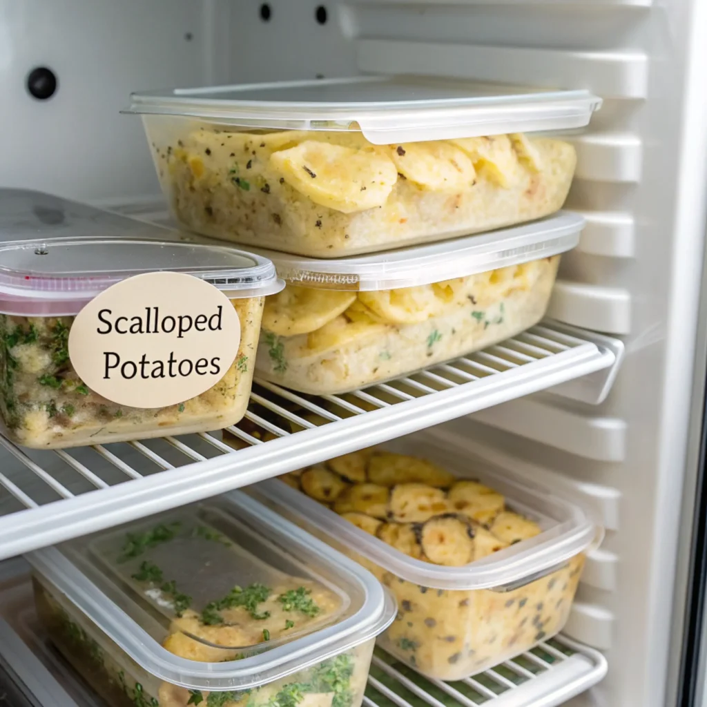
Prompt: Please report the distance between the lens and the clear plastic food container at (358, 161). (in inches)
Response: Roughly 24.9 inches.

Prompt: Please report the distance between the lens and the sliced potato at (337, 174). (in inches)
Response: Roughly 24.8 inches.

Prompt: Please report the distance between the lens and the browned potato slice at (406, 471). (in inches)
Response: Roughly 32.0 inches.

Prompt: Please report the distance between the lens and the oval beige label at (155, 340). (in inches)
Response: Roughly 23.1 inches.

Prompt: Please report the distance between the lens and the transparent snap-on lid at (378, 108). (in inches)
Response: Roughly 24.8 inches.

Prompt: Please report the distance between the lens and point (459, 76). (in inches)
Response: Roughly 29.9 inches.

